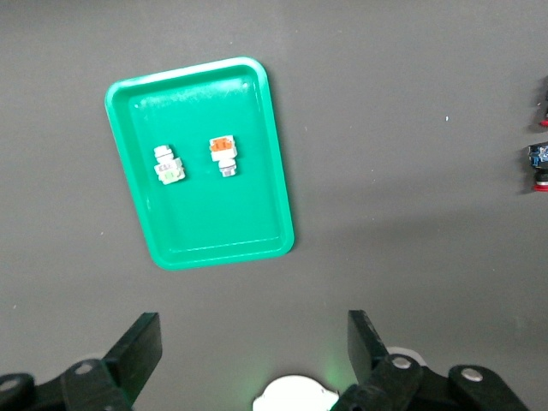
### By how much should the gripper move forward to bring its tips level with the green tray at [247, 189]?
About 429 mm, forward only.

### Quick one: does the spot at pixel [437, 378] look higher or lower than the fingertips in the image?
The spot at pixel [437, 378] is lower in the image.

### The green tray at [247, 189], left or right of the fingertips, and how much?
Probably 41 mm left.

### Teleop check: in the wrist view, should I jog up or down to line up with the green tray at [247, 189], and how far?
59 mm up in the tool frame.

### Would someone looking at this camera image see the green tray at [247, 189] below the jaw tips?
No.

